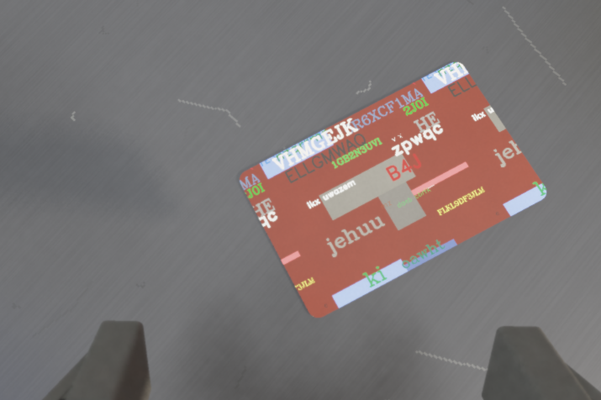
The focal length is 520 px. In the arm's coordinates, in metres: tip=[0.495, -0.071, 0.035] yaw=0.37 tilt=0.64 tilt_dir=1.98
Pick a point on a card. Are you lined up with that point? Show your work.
Card: at (390, 188)
Going straight down, the gripper lands at: (306, 340)
Gap right in the image ≈ 0.028 m
Gap up in the image ≈ 0.048 m
Image right, in the arm's axes = (cos(yaw), sin(yaw)) = (cos(0.37), sin(0.37)) = (0.932, 0.362)
Image up, in the arm's axes = (-sin(yaw), cos(yaw)) = (-0.362, 0.932)
Move = gap right · image right + gap up · image up = 0.028 · (0.932, 0.362) + 0.048 · (-0.362, 0.932) = (0.009, 0.055) m
New position = tip + move = (0.495, -0.071) + (0.009, 0.055) = (0.504, -0.016) m
Length of the move = √(0.009² + 0.055²) = 0.056 m
Lined up (within 0.02 m)? 0.056 ≥ 0.02, so no
